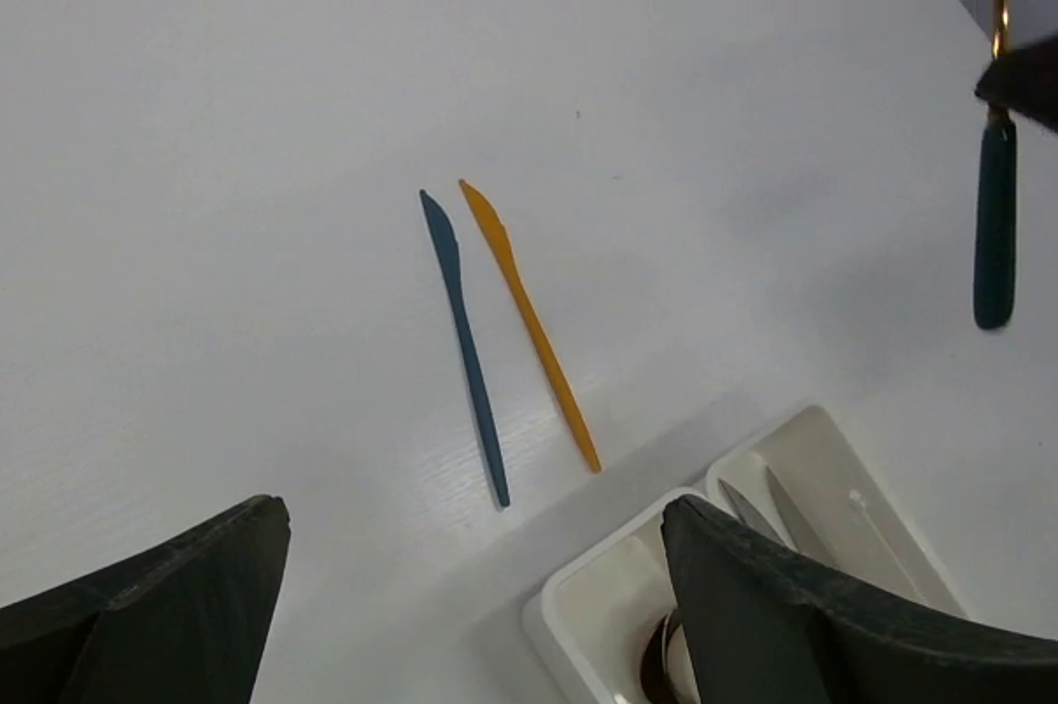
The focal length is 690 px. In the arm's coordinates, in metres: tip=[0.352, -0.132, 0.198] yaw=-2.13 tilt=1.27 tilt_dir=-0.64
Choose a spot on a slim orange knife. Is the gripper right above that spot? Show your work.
Slim orange knife: at (484, 211)
Going straight down, the gripper lands at: (384, 604)
Error right in the image ≈ 0.044 m
Error up in the image ≈ 0.226 m
Image right, in the arm's axes = (cos(yaw), sin(yaw)) = (cos(-2.13), sin(-2.13)) = (-0.531, -0.848)
Image up, in the arm's axes = (-sin(yaw), cos(yaw)) = (0.848, -0.531)
Move = error right × image right + error up × image up = 0.044 × (-0.531, -0.848) + 0.226 × (0.848, -0.531) = (0.168, -0.157) m
Goal = tip + move = (0.352, -0.132) + (0.168, -0.157) = (0.520, -0.289) m
Length of the move = √(0.168² + (-0.157)²) = 0.230 m
Lined up (within 0.02 m)? 0.230 ≥ 0.02, so no
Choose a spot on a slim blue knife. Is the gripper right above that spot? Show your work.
Slim blue knife: at (440, 228)
Going straight down, the gripper lands at: (384, 604)
Error right in the image ≈ 0.018 m
Error up in the image ≈ 0.208 m
Image right, in the arm's axes = (cos(yaw), sin(yaw)) = (cos(-2.13), sin(-2.13)) = (-0.531, -0.848)
Image up, in the arm's axes = (-sin(yaw), cos(yaw)) = (0.848, -0.531)
Move = error right × image right + error up × image up = 0.018 × (-0.531, -0.848) + 0.208 × (0.848, -0.531) = (0.167, -0.126) m
Goal = tip + move = (0.352, -0.132) + (0.167, -0.126) = (0.519, -0.258) m
Length of the move = √(0.167² + (-0.126)²) = 0.209 m
Lined up (within 0.02 m)? 0.209 ≥ 0.02, so no
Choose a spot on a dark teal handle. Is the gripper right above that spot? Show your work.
Dark teal handle: at (994, 267)
Going straight down, the gripper lands at: (384, 604)
Error right in the image ≈ 0.235 m
Error up in the image ≈ 0.130 m
Image right, in the arm's axes = (cos(yaw), sin(yaw)) = (cos(-2.13), sin(-2.13)) = (-0.531, -0.848)
Image up, in the arm's axes = (-sin(yaw), cos(yaw)) = (0.848, -0.531)
Move = error right × image right + error up × image up = 0.235 × (-0.531, -0.848) + 0.130 × (0.848, -0.531) = (-0.015, -0.268) m
Goal = tip + move = (0.352, -0.132) + (-0.015, -0.268) = (0.337, -0.400) m
Length of the move = √((-0.015)² + (-0.268)²) = 0.268 m
Lined up (within 0.02 m)? 0.268 ≥ 0.02, so no
